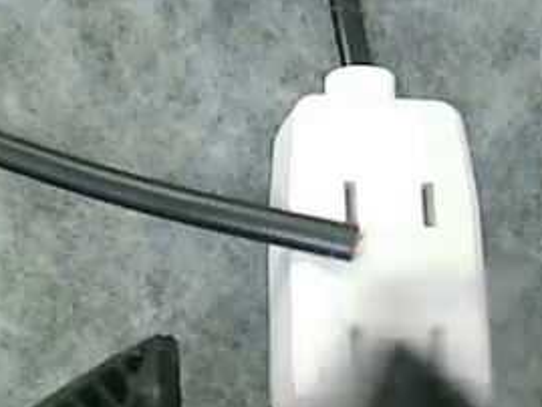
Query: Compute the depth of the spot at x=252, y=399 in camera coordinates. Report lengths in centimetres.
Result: 14.5 centimeters.
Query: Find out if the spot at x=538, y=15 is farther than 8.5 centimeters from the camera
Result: Yes.
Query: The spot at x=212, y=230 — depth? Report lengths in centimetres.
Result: 13.6 centimeters.
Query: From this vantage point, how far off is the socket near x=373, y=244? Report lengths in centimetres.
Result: 13.4 centimeters.
